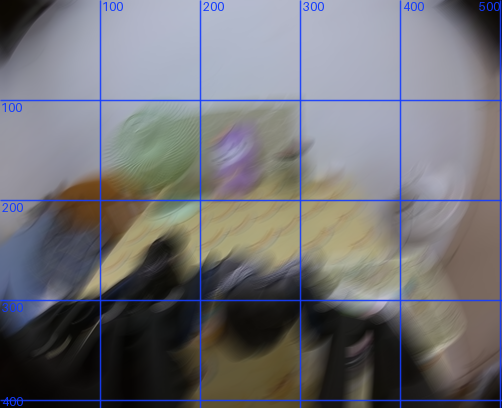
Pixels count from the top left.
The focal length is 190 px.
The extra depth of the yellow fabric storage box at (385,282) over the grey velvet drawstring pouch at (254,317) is 13.6 cm.
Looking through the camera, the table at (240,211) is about 53.0 cm away.
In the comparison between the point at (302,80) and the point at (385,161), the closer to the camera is the point at (302,80).
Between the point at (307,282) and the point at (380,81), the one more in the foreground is the point at (307,282).
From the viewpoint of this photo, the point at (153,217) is 55.6 cm away.
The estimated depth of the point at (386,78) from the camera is 42.7 cm.
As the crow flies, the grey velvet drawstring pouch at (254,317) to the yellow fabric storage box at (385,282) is 24.8 cm.
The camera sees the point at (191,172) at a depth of 70.3 cm.
